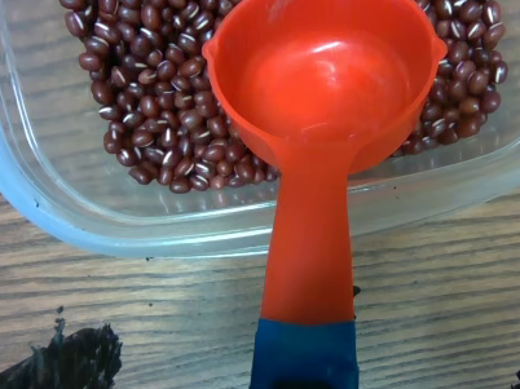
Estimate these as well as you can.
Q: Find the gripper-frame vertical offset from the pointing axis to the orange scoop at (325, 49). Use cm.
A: 5.9 up
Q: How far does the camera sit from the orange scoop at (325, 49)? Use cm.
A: 13.0
